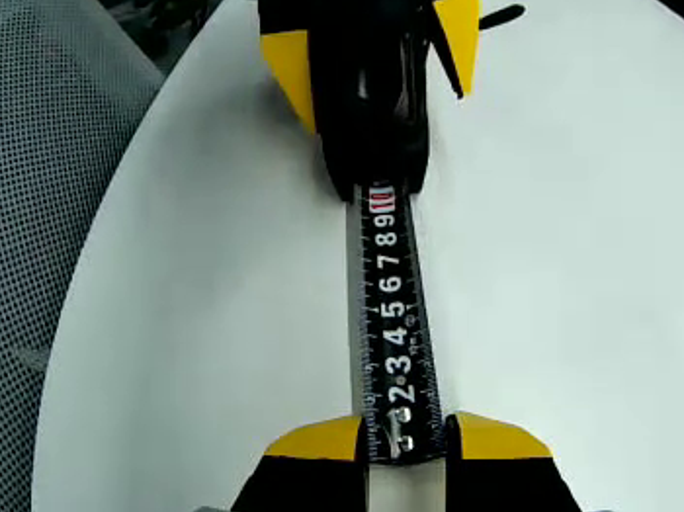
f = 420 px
Give your best guess for how wide the black tape measure is. 23 mm
At what distance from the camera does the black tape measure appear? 115 mm
